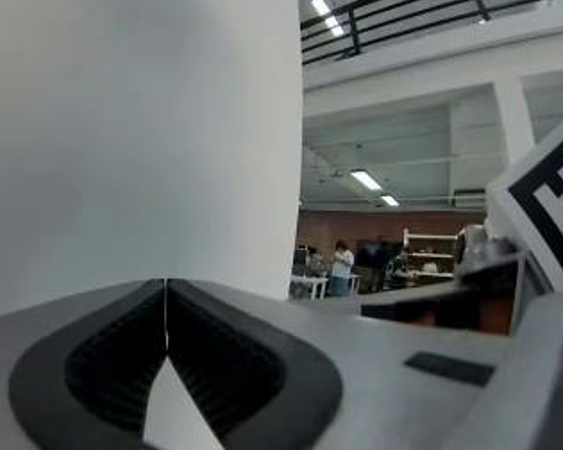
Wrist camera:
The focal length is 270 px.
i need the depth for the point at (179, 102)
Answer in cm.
33.6 cm or so.
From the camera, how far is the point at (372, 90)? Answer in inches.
I'd estimate 93.3 in.
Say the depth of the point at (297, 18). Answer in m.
That's 0.691 m.
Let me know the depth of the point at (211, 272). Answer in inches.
It's 16.7 in away.
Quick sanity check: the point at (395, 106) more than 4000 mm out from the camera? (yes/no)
No.
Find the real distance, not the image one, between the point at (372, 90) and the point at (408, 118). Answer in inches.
Roughly 40.2 in in a straight line.
